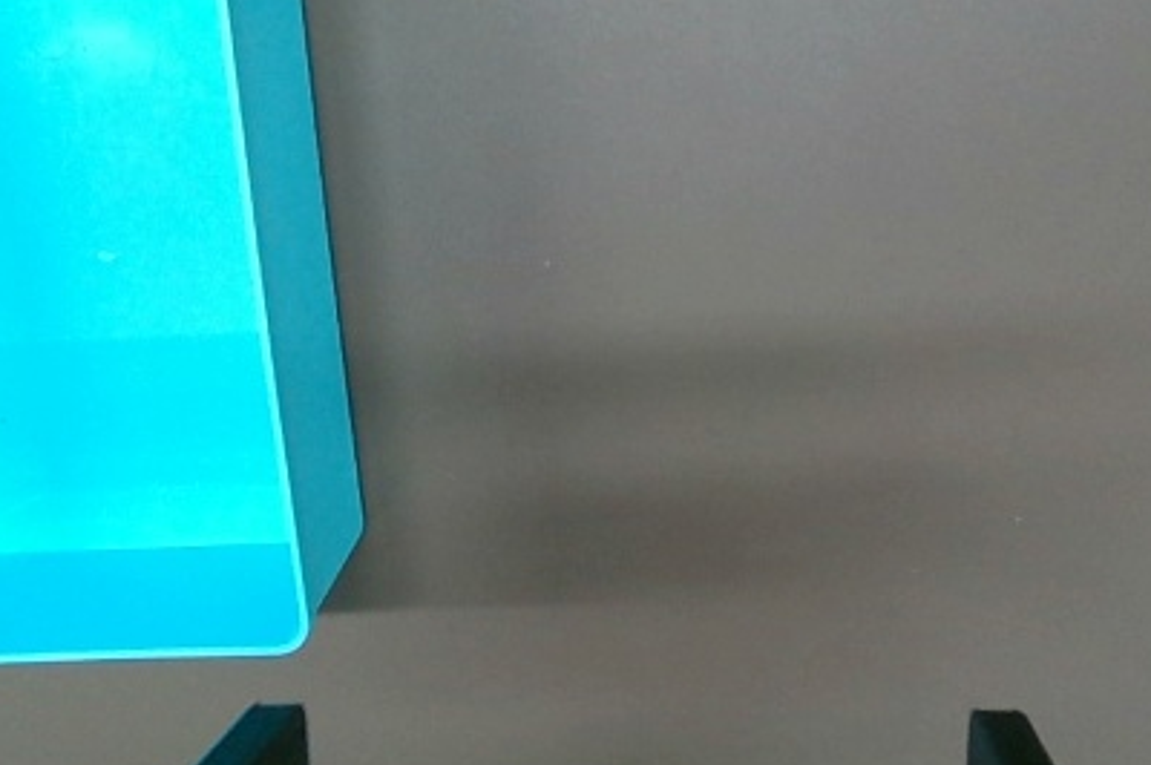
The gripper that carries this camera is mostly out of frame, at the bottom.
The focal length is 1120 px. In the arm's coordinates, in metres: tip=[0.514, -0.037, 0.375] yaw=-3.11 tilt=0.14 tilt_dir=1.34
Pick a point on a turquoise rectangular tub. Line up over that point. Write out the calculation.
Turquoise rectangular tub: at (277, 182)
Spot straight below the gripper: (720, 263)
Error right in the picture ≈ -0.185 m
Error up in the picture ≈ 0.050 m
Picture right, in the arm's axes = (cos(yaw), sin(yaw)) = (cos(-3.11), sin(-3.11)) = (-1.000, -0.032)
Picture up, in the arm's axes = (-sin(yaw), cos(yaw)) = (0.032, -1.000)
Move = error right × picture right + error up × picture up = -0.185 × (-1.000, -0.032) + 0.050 × (0.032, -1.000) = (0.187, -0.044) m
New position = tip + move = (0.514, -0.037) + (0.187, -0.044) = (0.701, -0.081) m
Length of the move = √(0.187² + (-0.044)²) = 0.192 m
Lined up before the move (within 0.02 m)? 0.192 ≥ 0.02, so no
